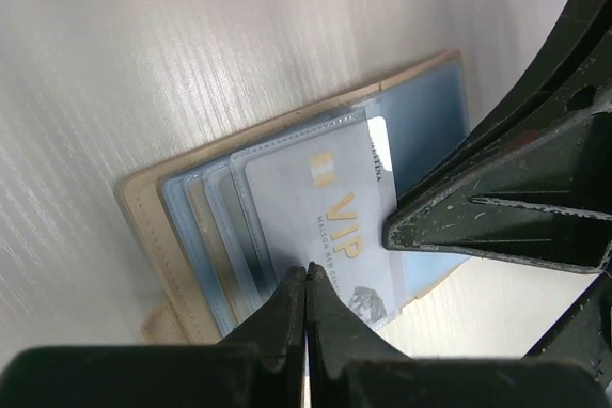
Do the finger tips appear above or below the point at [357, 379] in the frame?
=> The finger tips appear above the point at [357, 379] in the frame.
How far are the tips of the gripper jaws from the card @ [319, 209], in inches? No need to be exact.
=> Around 1 in to the card @ [319, 209].
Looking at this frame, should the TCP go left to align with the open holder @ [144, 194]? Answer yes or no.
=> yes
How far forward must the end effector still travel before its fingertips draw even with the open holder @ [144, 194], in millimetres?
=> 5 mm from the fingertips.
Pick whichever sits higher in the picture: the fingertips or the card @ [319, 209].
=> In the picture, the card @ [319, 209] appears higher than the fingertips.
